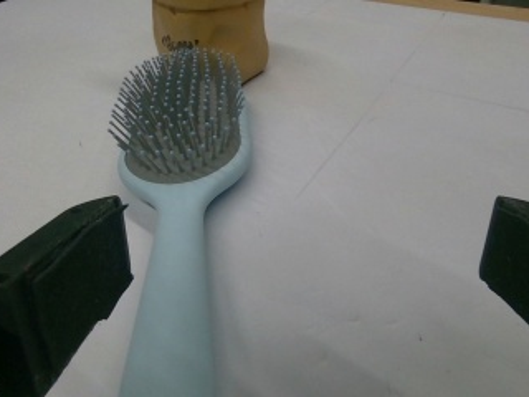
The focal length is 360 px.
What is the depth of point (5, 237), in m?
0.179
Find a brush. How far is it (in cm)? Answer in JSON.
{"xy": [176, 217], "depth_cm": 15.4}
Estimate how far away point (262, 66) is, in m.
0.274
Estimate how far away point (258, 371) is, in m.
0.128
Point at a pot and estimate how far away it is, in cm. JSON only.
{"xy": [209, 27], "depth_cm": 22.9}
